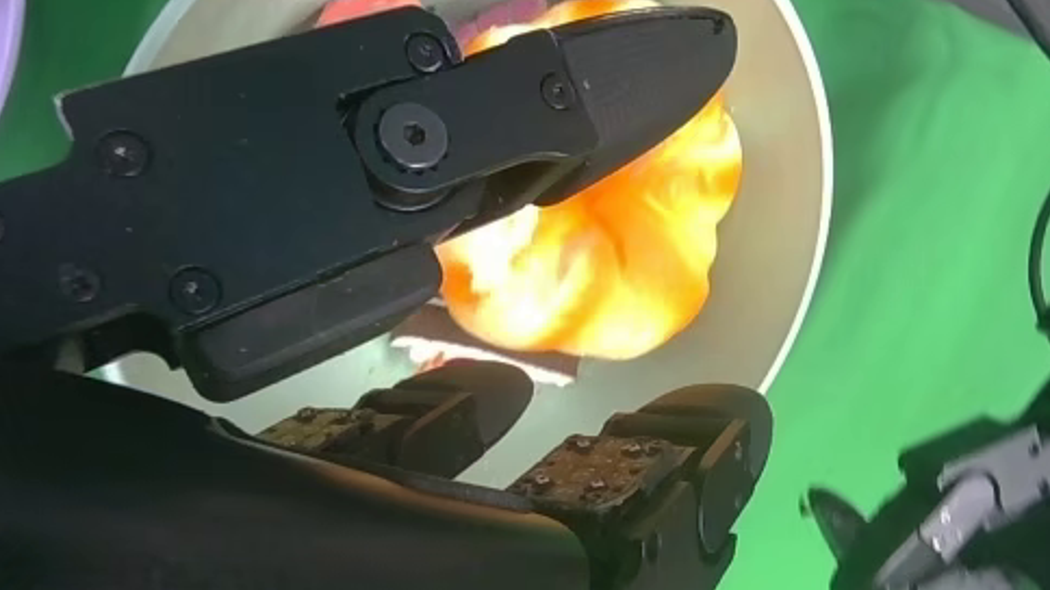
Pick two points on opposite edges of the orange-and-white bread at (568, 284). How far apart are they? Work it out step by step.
Actual span ≈ 8.8 cm
Edges: (475, 336), (734, 195)
Span in pixels = √((734 − 475)² + (336 − 195)²) = 295 px
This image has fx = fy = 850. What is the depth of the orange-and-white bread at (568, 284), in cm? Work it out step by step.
Depth = focal length × actual span / span in pixels = 850 × 8.8 / 295 = 25.4 cm
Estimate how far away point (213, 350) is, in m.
0.072
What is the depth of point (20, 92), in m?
0.226
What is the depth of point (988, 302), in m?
0.474
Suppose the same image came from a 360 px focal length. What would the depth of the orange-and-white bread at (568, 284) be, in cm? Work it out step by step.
Depth = focal length × actual span / span in pixels = 360 × 8.8 / 295 = 10.7 cm
